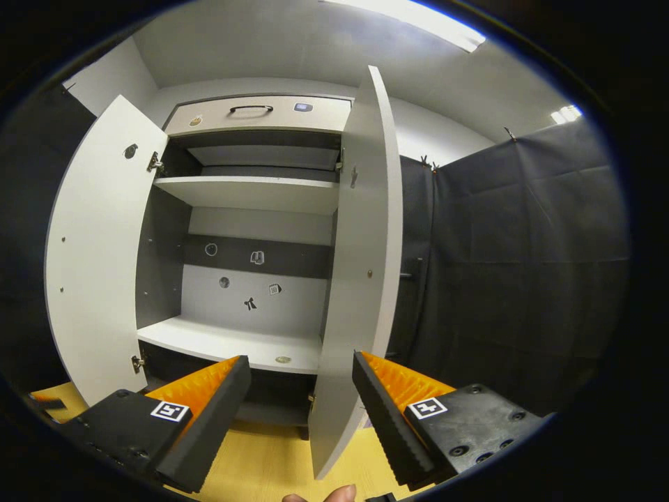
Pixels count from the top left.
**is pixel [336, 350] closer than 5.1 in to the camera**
No.

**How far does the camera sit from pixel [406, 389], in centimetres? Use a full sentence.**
The camera is separated from pixel [406, 389] by 8.9 cm.

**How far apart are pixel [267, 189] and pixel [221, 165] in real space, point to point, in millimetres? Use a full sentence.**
Pixel [267, 189] and pixel [221, 165] are 361 mm apart.

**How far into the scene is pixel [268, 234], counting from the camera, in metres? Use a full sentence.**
Seen from the camera, pixel [268, 234] lies at a depth of 0.726 m.

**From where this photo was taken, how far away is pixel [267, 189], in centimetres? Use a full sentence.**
Pixel [267, 189] has a depth from the camera of 49.8 cm.

